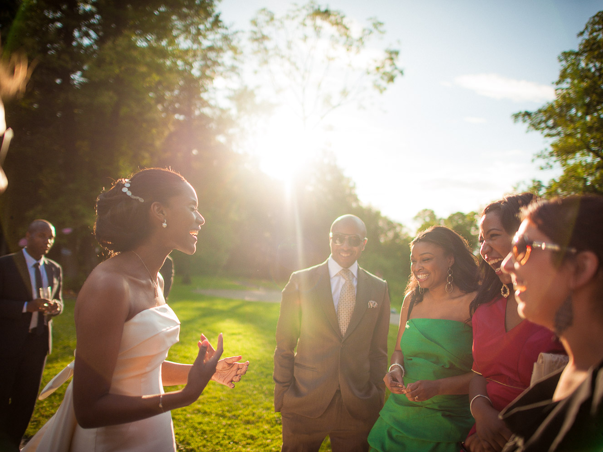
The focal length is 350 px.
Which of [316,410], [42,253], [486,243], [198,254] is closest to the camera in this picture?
[486,243]

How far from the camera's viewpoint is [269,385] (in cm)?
827

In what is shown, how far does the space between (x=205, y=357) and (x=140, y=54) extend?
1872 centimetres

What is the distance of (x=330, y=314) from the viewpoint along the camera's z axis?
4135 mm

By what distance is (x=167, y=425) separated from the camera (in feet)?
8.05

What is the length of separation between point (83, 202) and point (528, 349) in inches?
778

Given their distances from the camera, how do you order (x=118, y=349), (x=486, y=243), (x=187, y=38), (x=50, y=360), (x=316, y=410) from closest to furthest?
(x=118, y=349)
(x=486, y=243)
(x=316, y=410)
(x=50, y=360)
(x=187, y=38)

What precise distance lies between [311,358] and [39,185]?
63.5ft

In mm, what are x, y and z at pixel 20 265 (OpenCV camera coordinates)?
(-4378, 616, 5300)

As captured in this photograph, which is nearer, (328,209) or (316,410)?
(316,410)

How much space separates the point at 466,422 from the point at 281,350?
6.65 ft

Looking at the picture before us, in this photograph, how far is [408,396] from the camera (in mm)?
2967

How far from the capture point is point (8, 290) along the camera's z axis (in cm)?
509

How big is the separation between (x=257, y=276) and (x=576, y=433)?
41.8 m

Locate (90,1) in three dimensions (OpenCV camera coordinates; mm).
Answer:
(-10763, -11448, 17417)

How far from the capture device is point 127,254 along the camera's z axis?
97.7 inches

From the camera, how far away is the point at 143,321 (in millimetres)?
2215

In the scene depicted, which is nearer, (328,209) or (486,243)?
(486,243)

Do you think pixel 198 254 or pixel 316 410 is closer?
pixel 316 410

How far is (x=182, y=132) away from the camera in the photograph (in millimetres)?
32441

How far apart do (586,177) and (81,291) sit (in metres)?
21.1

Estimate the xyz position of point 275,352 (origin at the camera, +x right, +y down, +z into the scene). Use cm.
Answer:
(-31, 150, 413)

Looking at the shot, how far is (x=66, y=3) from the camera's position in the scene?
16.7 metres
